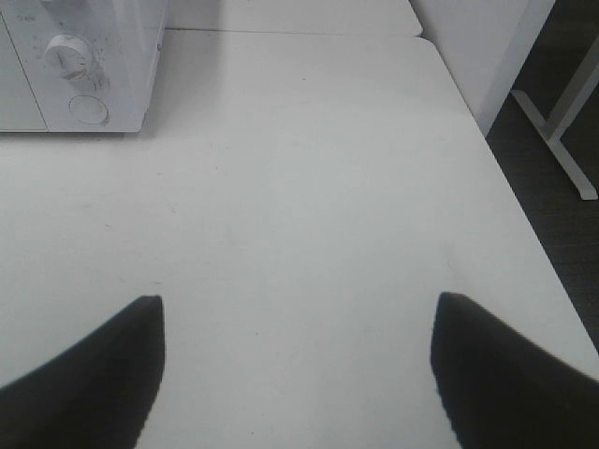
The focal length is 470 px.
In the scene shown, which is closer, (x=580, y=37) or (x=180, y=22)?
(x=180, y=22)

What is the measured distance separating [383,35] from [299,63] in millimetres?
162

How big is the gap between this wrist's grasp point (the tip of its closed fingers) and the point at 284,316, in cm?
28.3

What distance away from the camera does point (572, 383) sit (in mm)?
78

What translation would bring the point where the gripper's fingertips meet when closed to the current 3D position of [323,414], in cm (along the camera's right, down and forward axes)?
(1.8, 12.3, 22.6)

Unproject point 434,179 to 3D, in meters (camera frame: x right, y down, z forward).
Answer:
(0.151, -0.030, 0.524)

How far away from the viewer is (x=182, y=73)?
615mm

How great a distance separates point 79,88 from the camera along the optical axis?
18.10 inches

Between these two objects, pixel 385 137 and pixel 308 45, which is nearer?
pixel 385 137

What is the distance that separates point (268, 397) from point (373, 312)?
0.114 metres

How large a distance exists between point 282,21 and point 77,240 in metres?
0.470

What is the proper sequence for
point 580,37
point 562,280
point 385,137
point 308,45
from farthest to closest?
point 580,37, point 562,280, point 308,45, point 385,137

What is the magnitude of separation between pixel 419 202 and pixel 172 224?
0.255 m

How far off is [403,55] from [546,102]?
1.437m

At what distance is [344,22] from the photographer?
0.740 meters

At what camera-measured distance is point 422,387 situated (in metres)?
0.365

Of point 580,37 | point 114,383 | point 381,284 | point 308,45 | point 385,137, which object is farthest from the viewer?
point 580,37

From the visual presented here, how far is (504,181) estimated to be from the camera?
531 millimetres

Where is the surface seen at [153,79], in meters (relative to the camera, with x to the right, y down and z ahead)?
(-0.178, -0.155, 0.576)

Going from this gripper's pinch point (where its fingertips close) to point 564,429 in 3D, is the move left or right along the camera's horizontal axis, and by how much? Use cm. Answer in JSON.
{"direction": "right", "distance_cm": 3.8}

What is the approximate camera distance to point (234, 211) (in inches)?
18.43

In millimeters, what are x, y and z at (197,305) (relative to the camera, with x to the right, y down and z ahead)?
(-86, 84, 397)

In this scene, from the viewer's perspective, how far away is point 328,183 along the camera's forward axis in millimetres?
505

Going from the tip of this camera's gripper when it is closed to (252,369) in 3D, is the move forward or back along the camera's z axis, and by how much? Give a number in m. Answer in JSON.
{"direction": "forward", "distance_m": 0.245}

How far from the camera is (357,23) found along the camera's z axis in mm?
741

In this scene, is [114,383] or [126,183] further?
[126,183]

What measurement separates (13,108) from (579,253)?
57.30 inches
